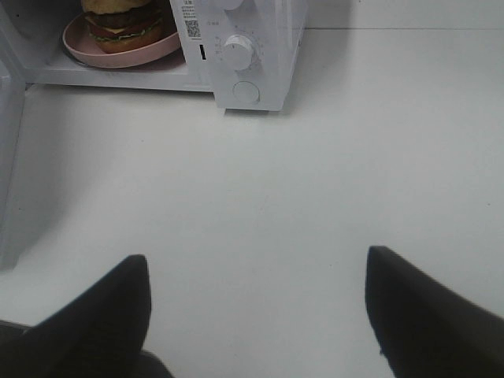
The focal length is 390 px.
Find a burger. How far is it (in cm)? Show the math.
Pixel: (123, 25)
Edges: (88, 26), (161, 26)
Size in the image = 161 − 88 = 73 px
Real size ≈ 9.7 cm
Depth = focal length × real size ÷ size in the image = 390 × 9.7 ÷ 73 = 51.8 cm
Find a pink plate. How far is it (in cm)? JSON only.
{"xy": [81, 45], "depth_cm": 59.6}
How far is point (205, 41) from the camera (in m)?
0.46
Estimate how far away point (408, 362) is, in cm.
9.5
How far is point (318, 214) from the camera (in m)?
0.43
